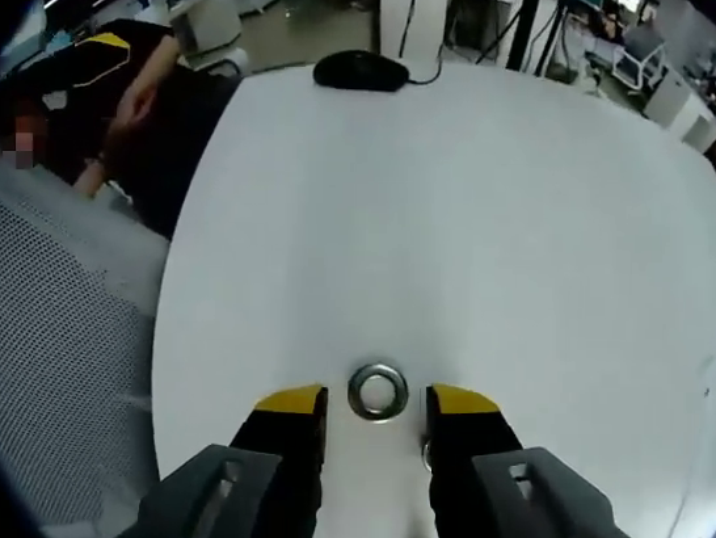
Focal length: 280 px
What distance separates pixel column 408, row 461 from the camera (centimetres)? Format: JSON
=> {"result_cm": 13.8}
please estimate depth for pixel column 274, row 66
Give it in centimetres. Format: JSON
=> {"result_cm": 182.1}
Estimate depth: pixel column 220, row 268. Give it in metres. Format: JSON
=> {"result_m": 0.197}
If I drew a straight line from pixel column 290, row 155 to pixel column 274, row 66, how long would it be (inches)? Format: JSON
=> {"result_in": 93.1}
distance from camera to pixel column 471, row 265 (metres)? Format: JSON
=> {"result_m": 0.181}
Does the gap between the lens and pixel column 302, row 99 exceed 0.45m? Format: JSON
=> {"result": false}
